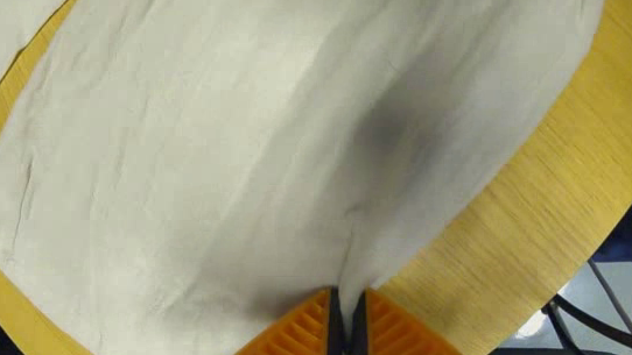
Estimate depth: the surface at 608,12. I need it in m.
0.125 metres.
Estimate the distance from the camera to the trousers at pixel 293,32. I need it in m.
0.143 metres.
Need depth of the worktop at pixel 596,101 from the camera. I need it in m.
0.130 metres.
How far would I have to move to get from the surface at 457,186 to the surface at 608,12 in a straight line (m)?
0.131 metres.
